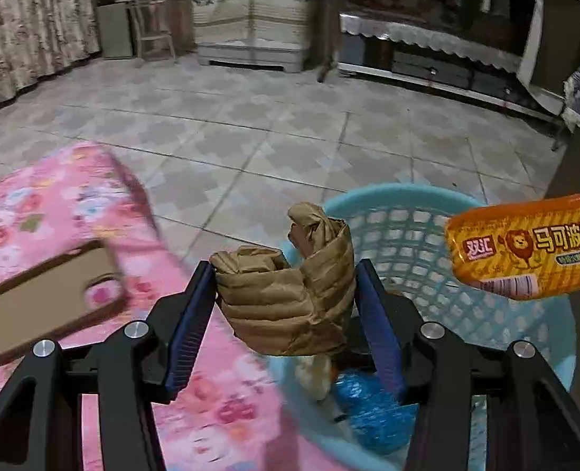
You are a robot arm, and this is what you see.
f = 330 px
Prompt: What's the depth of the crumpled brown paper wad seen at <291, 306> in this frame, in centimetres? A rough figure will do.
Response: Estimated at 11 centimetres.

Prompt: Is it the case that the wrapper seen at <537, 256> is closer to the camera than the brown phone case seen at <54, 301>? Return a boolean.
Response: true

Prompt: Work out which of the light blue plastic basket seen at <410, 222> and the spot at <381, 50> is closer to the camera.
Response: The light blue plastic basket seen at <410, 222> sits closer.

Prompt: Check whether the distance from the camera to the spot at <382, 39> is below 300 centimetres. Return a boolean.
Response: true

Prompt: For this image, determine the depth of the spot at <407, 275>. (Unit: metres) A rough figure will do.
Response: 0.35 metres, roughly.

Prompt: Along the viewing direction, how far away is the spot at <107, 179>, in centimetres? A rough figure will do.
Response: It's roughly 32 centimetres from the lens.

